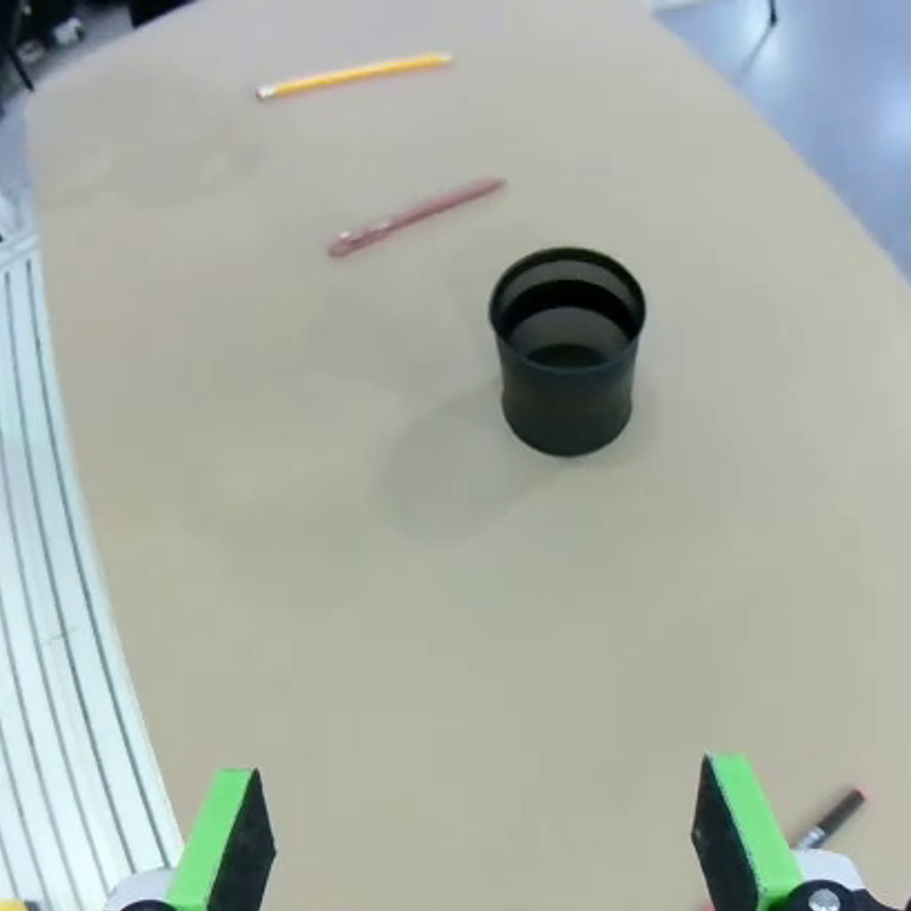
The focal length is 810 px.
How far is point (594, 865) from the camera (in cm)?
40.9
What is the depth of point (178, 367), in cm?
54.4
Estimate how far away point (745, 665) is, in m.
0.436
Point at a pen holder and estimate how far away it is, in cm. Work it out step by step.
Location: (565, 309)
Opposite edges: (566, 249), (566, 454)
Size in the image = 454 - 249 = 205 px
Physical size ~ 12.1 cm
Depth = focal length * physical size / size in the image = 810 * 12.1 / 205 = 47.8 cm
